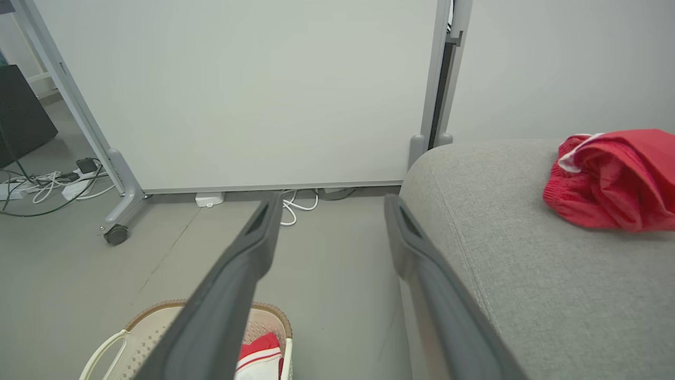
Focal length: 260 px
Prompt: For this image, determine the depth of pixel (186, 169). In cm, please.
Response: 82.9 centimeters

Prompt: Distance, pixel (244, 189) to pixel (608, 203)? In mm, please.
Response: 856 millimeters

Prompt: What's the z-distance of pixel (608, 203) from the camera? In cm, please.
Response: 23.2 centimeters

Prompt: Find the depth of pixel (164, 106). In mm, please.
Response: 706 millimeters

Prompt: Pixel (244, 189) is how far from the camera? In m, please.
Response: 0.872 meters

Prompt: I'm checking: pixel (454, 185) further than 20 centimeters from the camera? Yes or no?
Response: yes

